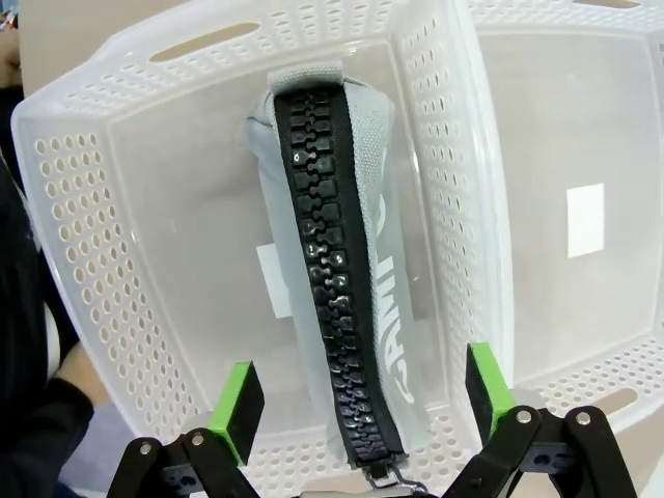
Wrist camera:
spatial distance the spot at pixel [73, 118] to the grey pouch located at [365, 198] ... 16.9 cm
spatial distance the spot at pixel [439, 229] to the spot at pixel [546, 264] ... 9.0 cm
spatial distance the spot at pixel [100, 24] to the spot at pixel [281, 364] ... 26.4 cm
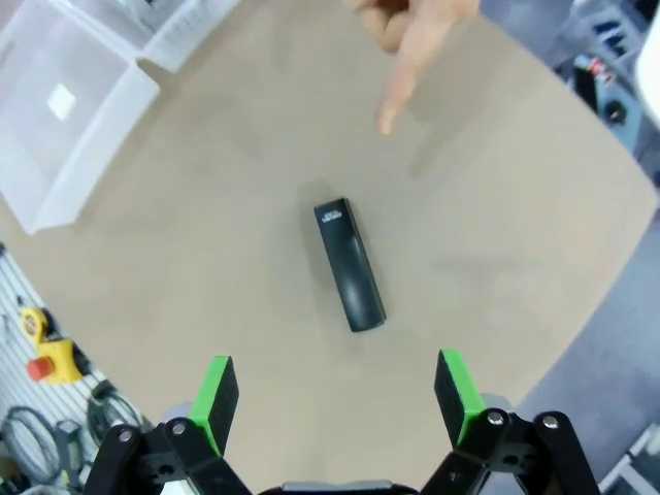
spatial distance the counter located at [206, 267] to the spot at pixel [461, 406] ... 30.9 cm
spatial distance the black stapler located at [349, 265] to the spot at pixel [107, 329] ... 29.7 cm
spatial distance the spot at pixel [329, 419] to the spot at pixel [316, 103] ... 31.5 cm
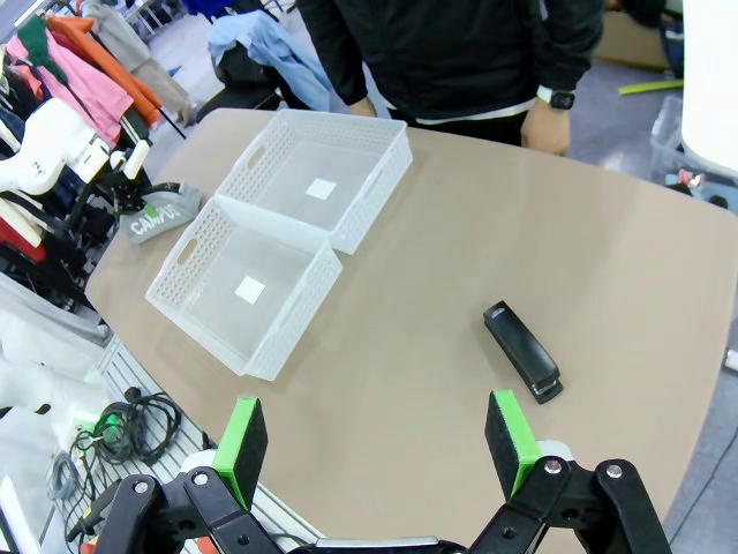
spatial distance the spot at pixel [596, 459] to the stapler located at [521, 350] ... 14.8 cm
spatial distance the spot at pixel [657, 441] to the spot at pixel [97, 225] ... 347.5 cm
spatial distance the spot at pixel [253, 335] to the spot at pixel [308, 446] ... 19.5 cm
